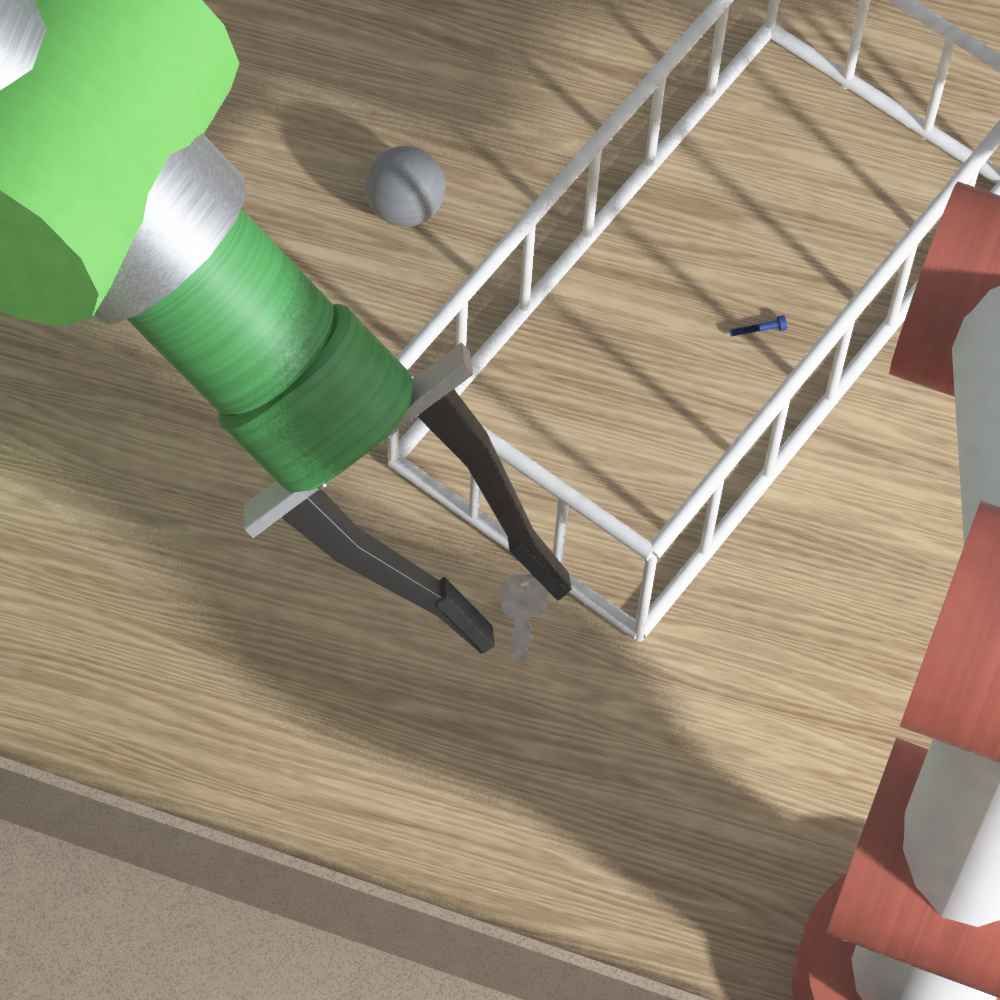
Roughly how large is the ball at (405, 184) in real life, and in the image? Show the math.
True size ≈ 3.9 cm
Endpoints: (405, 146), (405, 226)
Size in the image = 226 - 146 = 80 px
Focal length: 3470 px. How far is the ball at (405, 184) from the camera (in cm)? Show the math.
Distance from the camera = focal length · true size / size in the image = 3470 · 3.9 / 80 = 169.2 cm
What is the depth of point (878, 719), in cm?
161.8
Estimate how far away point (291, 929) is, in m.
1.56
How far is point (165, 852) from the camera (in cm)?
154.2
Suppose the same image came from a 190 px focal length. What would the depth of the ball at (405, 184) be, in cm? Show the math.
Distance from the camera = focal length · true size / size in the image = 190 · 3.9 / 80 = 9.3 cm
